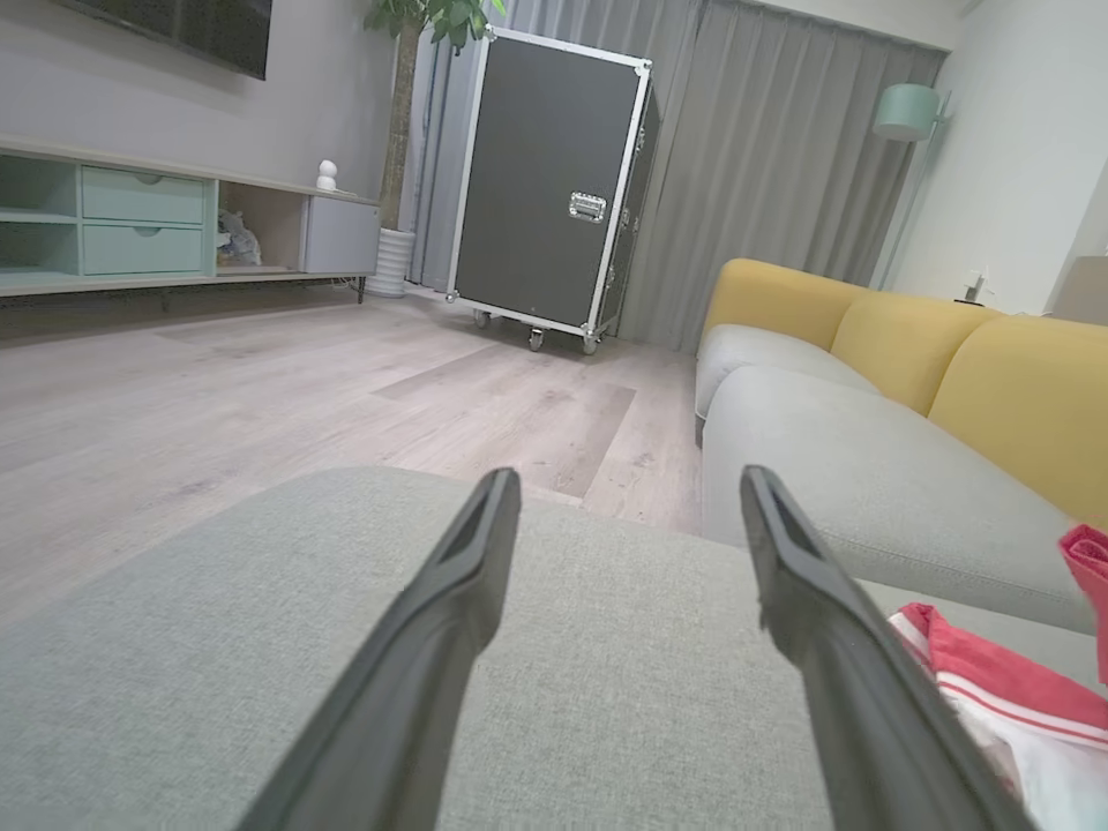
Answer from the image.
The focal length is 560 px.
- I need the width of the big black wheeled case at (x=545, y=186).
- about 0.75 m
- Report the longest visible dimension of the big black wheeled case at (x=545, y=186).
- about 1.18 m
